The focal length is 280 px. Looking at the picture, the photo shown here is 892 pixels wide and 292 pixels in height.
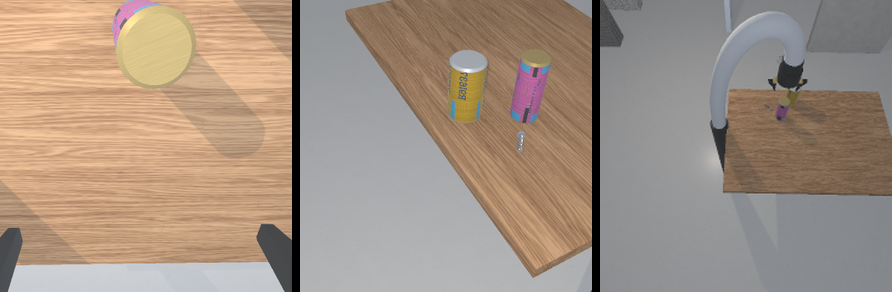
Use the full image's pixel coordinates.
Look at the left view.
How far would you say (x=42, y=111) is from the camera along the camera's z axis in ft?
1.079

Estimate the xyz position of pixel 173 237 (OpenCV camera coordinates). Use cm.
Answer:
(4.5, 15.3, 46.7)

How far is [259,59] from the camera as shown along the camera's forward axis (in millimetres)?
334

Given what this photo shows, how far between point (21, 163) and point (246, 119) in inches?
11.90

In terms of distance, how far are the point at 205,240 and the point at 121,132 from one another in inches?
9.83

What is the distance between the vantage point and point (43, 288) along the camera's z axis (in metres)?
1.672

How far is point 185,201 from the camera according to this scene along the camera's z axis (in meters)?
0.430

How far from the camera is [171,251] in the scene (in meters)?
0.484

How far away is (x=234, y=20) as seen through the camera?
1.014 feet

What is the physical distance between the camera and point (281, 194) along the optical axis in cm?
44.4

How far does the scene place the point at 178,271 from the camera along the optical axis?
1.723 meters

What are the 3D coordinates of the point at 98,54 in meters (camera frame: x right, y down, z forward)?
(-0.054, -0.102, 0.305)

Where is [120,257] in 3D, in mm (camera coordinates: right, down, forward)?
(-45, 194, 477)

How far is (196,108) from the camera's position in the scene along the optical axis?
355 millimetres
